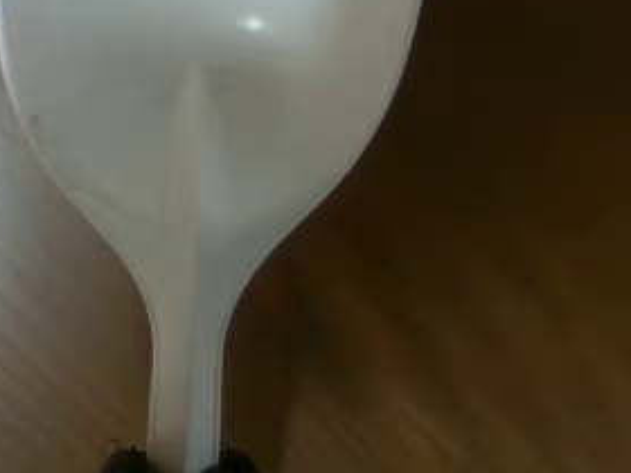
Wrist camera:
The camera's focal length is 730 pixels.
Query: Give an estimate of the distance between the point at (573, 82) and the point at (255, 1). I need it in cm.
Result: 5.4 centimetres
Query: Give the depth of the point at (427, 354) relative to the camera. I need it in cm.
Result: 14.0 centimetres
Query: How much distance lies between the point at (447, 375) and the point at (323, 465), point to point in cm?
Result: 2.9 centimetres
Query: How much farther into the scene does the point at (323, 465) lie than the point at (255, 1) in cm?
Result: 4.0 centimetres
